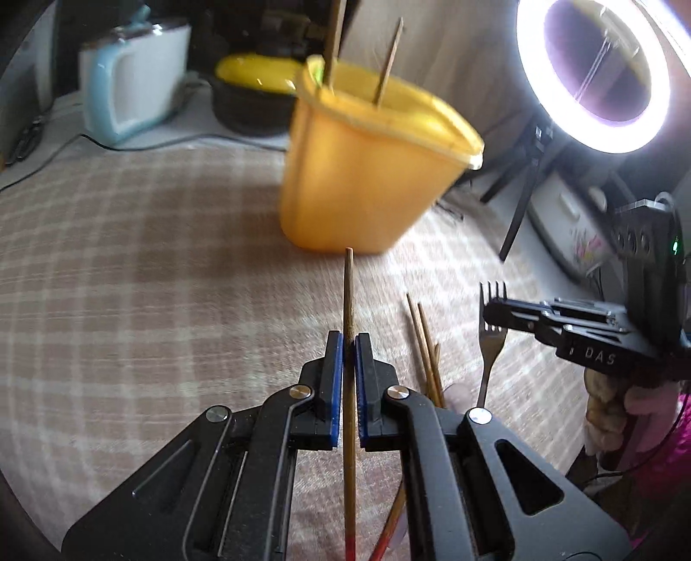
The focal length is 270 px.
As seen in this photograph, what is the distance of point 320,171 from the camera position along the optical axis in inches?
6.30

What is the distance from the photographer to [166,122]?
26.9 cm

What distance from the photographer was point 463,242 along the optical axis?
0.339 metres

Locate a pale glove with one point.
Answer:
[604,406]

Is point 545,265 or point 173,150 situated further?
point 545,265

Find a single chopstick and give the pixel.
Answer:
(349, 294)

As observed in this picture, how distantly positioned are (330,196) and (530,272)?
15.17 inches

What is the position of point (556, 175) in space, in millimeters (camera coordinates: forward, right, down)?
(427, 469, -219)

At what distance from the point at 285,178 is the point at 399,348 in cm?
16.8

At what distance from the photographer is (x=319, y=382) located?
0.084 m

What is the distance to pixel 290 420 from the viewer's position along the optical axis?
6.7 cm

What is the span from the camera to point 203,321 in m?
0.170

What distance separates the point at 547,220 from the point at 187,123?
693 millimetres

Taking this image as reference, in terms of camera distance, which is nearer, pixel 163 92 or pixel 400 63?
pixel 163 92

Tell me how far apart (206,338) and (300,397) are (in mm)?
124

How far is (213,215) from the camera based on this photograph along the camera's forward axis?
22.0cm

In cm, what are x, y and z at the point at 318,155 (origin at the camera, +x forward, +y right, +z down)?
(15.1, -1.7, -7.2)

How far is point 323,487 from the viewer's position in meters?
0.137

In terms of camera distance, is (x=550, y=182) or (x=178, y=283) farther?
(x=550, y=182)

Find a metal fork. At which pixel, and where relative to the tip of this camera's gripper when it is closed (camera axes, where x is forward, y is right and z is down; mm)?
(490, 350), offset (50, 113, 25)
